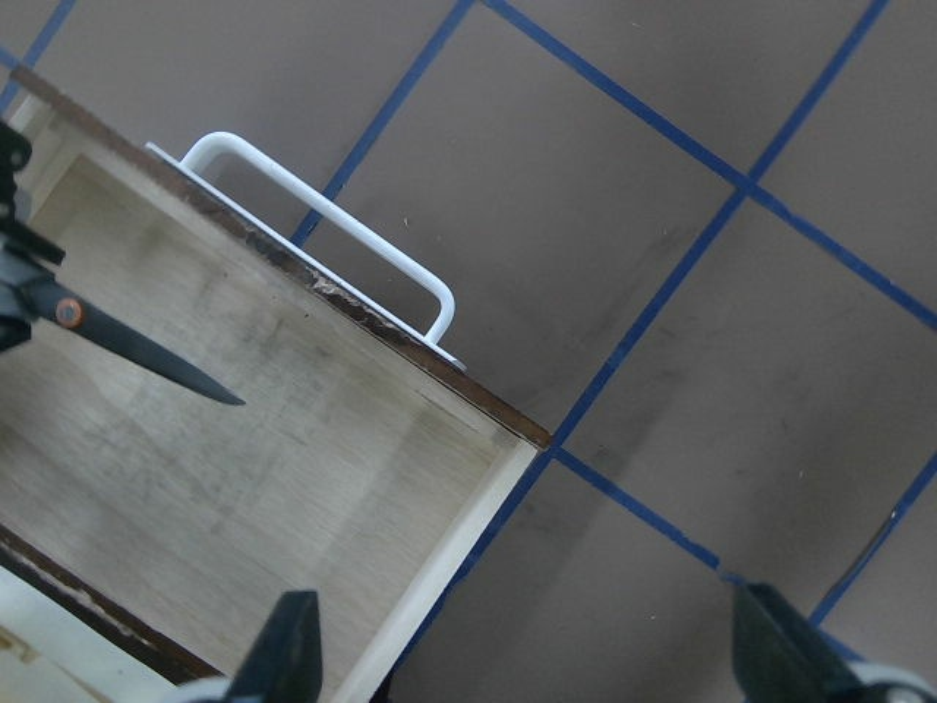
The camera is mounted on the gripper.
Q1. Which way should the end effector shift to line up with the smooth white bar handle seen at [213, 145], left or right?
A1. left

Q2. Vertical misalignment, gripper frame, to the smooth white bar handle seen at [213, 145]: how much and which way? Give it in centimeters. A rough figure will do. Just the number. Count up as positive.
A2. 15

Q3. In this picture, how far from the camera is the smooth white bar handle seen at [213, 145]? Give it in centimeters. A rough figure will do. Just the number.
A3. 37

